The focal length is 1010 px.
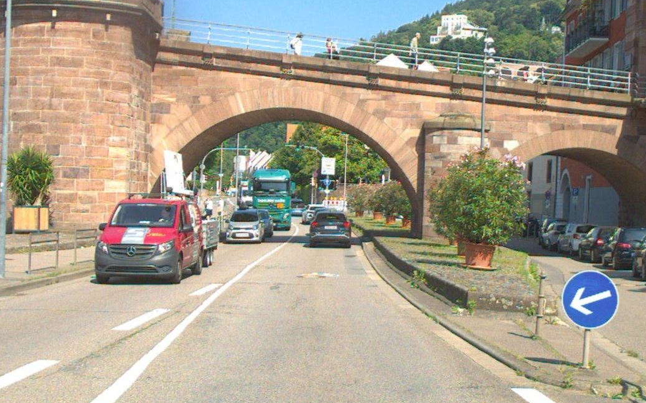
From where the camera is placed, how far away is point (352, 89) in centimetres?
4302

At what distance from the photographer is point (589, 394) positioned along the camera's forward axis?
9.35 m

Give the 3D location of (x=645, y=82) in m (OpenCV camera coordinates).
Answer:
(15.34, -5.41, 48.20)

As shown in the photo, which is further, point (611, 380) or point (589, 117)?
point (589, 117)

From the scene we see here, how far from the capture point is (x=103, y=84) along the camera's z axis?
38.4 m

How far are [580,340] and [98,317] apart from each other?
7236mm

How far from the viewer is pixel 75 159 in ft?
125

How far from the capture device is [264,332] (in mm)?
13984

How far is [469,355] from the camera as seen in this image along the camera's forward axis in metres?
11.8

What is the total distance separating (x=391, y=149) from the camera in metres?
43.0

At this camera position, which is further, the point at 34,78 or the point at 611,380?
the point at 34,78

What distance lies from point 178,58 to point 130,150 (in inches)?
220

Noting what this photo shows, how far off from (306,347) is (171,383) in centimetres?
295

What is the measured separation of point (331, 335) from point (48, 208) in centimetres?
2577

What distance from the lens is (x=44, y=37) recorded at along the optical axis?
38078 millimetres

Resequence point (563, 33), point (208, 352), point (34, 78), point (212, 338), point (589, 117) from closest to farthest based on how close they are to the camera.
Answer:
point (208, 352) → point (212, 338) → point (34, 78) → point (589, 117) → point (563, 33)

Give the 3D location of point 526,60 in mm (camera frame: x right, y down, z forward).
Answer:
(8543, -5638, 42498)

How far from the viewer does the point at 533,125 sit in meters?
42.8

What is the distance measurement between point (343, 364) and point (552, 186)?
68.5 m

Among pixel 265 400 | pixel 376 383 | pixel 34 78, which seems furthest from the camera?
pixel 34 78

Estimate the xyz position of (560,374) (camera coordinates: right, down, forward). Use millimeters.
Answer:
(2376, 1658, 10094)

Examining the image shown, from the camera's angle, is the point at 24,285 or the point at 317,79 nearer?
the point at 24,285

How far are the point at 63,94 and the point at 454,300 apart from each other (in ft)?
80.4
